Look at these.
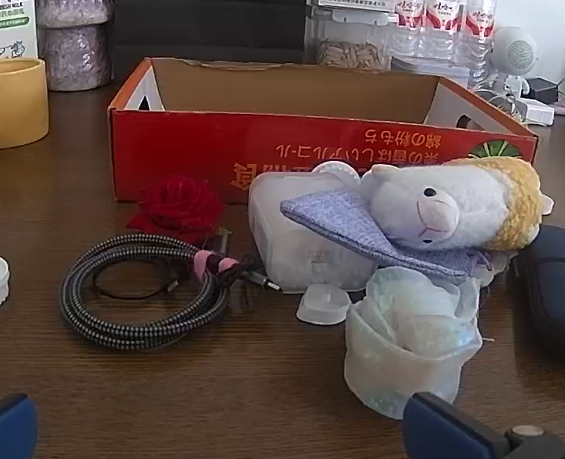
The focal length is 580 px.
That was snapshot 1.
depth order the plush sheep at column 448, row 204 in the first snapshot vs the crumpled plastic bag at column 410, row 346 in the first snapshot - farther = the plush sheep
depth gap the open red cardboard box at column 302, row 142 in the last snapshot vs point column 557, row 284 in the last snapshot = 10 cm
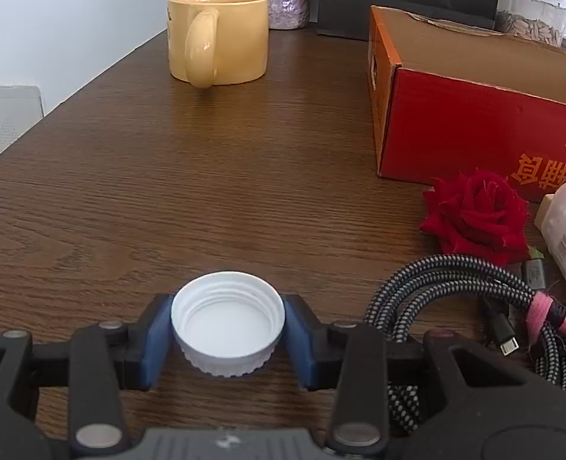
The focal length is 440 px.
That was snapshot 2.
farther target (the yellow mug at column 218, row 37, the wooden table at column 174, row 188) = the yellow mug
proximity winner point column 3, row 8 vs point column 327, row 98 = point column 327, row 98
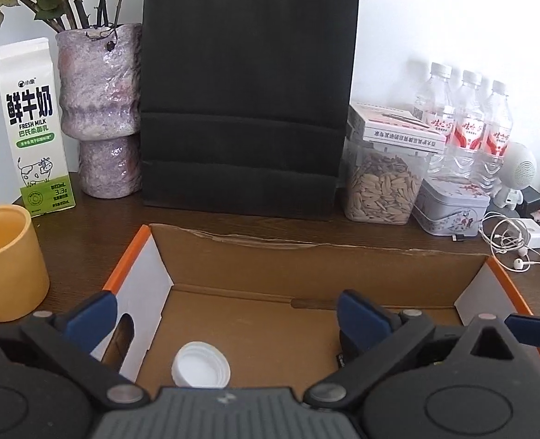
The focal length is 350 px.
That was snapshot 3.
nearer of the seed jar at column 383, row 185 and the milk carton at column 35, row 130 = the milk carton
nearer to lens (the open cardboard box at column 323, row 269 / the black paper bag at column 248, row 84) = the open cardboard box
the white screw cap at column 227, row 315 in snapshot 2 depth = 15 cm
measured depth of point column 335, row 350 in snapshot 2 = 11 cm
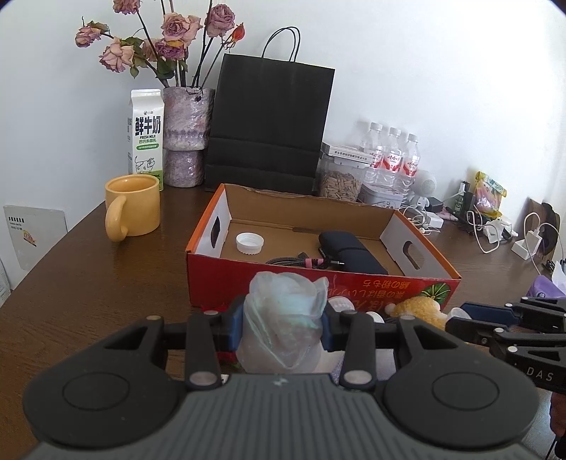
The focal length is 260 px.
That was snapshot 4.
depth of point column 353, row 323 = 9 cm
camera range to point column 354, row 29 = 53 cm
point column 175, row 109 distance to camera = 50 cm
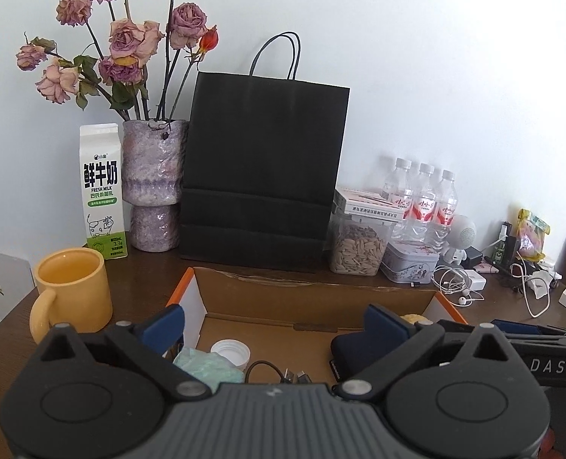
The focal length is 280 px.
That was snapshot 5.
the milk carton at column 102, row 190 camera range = 39 cm
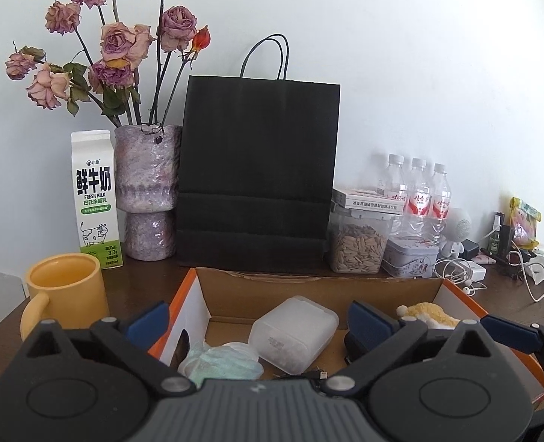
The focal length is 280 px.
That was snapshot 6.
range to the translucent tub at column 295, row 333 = 24 cm
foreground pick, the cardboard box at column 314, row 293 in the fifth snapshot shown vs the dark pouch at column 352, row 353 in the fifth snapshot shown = the dark pouch
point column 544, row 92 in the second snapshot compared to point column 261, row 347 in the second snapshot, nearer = point column 261, row 347 in the second snapshot
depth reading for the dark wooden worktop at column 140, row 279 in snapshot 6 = 40 cm
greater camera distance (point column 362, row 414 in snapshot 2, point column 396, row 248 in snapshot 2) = point column 396, row 248 in snapshot 2
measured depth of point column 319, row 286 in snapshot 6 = 31 cm
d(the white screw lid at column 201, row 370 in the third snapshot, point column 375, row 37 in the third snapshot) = 48 cm
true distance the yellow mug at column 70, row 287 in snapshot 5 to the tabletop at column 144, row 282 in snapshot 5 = 16 cm
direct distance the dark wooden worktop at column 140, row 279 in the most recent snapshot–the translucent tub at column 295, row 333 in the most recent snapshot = 28 cm
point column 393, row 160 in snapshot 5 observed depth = 57 cm
